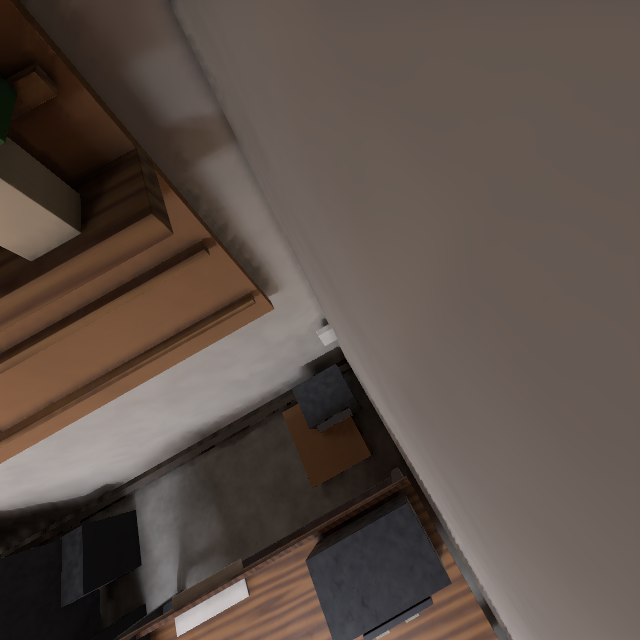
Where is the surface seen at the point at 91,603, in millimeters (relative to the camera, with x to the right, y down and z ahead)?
(-1749, 2170, 2003)

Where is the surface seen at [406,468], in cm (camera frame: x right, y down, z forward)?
(70.8, 121.5, 214.2)

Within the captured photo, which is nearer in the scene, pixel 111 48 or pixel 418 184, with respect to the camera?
pixel 418 184

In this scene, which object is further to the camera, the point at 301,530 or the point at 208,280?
the point at 301,530

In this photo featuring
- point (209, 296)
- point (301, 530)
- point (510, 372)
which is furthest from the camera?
point (301, 530)

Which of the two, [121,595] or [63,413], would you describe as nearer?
[63,413]

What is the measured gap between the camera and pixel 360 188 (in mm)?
127

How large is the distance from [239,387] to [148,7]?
1.918 m

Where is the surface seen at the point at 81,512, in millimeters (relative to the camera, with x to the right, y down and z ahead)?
(-2369, 1912, 2599)

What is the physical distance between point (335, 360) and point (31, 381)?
201.4 centimetres

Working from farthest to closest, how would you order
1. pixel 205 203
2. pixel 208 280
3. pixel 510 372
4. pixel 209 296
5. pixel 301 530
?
pixel 301 530, pixel 209 296, pixel 208 280, pixel 205 203, pixel 510 372

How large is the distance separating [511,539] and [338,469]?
77.13 inches

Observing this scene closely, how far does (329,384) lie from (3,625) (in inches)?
96.55

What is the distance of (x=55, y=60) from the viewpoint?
409mm

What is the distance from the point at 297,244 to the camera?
68.5 cm

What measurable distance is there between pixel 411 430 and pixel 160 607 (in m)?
2.747

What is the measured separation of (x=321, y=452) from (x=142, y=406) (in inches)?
49.97

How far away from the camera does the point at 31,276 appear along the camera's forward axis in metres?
0.433

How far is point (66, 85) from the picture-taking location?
0.432 meters

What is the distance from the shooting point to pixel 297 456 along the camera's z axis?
7.752 feet

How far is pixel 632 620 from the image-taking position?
0.102 m

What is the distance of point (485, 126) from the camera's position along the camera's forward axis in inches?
2.10

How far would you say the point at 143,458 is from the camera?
2306 millimetres
